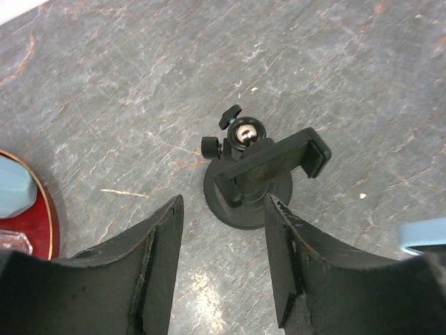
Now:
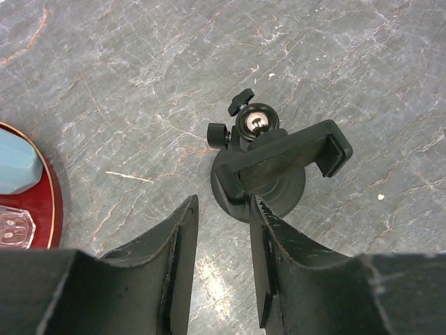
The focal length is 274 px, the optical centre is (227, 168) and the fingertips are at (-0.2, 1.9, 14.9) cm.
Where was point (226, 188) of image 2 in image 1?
[225, 193]
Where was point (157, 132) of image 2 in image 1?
[149, 149]
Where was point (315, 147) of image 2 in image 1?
[299, 152]
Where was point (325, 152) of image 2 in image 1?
[307, 156]
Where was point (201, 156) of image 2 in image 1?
[192, 169]
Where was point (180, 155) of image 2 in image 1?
[173, 169]
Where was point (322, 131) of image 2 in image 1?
[304, 138]
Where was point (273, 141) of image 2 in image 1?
[262, 149]
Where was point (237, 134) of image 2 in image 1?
[229, 145]
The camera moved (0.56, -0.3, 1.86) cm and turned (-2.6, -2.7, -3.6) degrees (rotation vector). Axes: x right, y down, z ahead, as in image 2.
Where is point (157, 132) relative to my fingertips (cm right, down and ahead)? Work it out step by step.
Same point in image 1: (149, 149)
Lens distortion: small
Corrected for the turn = (149, 149) rotated by (2.6, 2.7, 3.6) degrees = (164, 132)
Disparity in x = 164 − 157 = 7 px, too small to triangulate
Depth by eye ≈ 36.7 cm
Right of the camera = (x − centre x) × depth ÷ focal length = (157 − 227) × 36.7 ÷ 274 = -9.4 cm
Down from the camera = (y − centre y) × depth ÷ focal length = (132 − 168) × 36.7 ÷ 274 = -4.8 cm
Offset = (right, down, depth) − fingertips = (-9.4, -4.8, 36.7) − (-0.2, 1.9, 14.9) = (-9.2, -6.7, 21.8) cm
Is that point where the fingertips would close? no
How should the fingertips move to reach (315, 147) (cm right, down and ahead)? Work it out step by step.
Same point in image 1: (299, 152)
Lens distortion: small
Corrected for the turn = (299, 152) rotated by (2.6, 2.7, 3.6) degrees = (315, 144)
Disparity in y = 144 − 147 = -3 px, too small to triangulate
Depth by eye ≈ 15.3 cm
Right of the camera = (x − centre x) × depth ÷ focal length = (315 − 227) × 15.3 ÷ 274 = 4.9 cm
Down from the camera = (y − centre y) × depth ÷ focal length = (147 − 168) × 15.3 ÷ 274 = -1.2 cm
Offset = (right, down, depth) − fingertips = (4.9, -1.2, 15.3) − (-0.2, 1.9, 14.9) = (5.1, -3.1, 0.4) cm
Is that point where the fingertips would close? no
